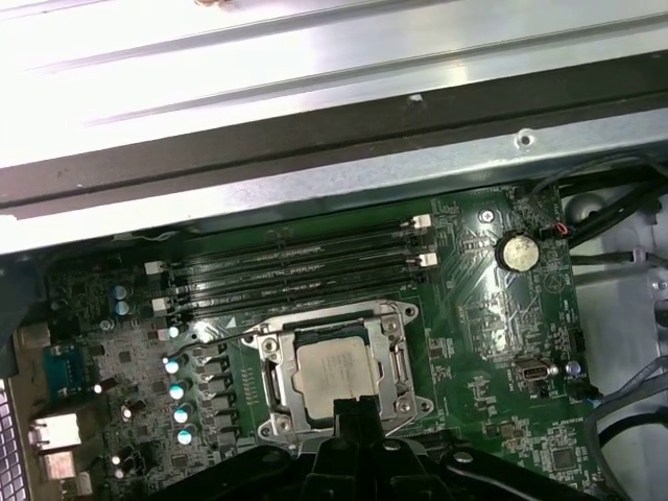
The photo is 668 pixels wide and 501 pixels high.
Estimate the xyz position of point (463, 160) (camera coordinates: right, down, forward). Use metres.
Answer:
(0.028, -0.020, 0.088)

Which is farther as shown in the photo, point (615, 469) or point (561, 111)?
point (615, 469)

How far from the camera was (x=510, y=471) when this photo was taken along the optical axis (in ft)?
0.315

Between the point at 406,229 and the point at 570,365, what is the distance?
0.402ft

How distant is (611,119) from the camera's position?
0.286ft

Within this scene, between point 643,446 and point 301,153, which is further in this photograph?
point 643,446

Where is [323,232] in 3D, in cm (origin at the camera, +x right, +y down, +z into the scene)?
(-0.5, -1.3, 23.6)

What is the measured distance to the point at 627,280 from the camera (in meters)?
0.250

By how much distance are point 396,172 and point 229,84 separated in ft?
0.687

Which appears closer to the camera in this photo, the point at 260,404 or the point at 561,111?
the point at 561,111

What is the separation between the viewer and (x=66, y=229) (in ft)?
0.296

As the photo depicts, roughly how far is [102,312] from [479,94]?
237mm

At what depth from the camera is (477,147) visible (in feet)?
0.289

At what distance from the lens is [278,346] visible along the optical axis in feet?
0.771

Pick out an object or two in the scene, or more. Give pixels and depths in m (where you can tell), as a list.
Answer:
- cpu cover [272,362]: 0.238 m
- thin wire lever [213,341]

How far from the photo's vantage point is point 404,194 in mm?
228

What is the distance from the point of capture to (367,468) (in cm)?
10.7

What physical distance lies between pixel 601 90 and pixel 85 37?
293 millimetres
